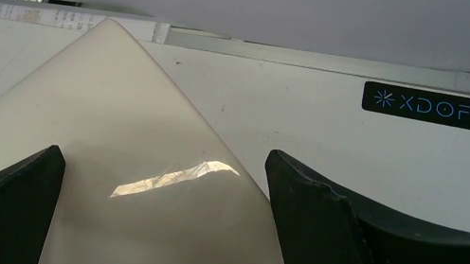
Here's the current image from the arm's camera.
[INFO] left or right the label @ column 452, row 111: right
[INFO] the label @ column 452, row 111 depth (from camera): 0.371m
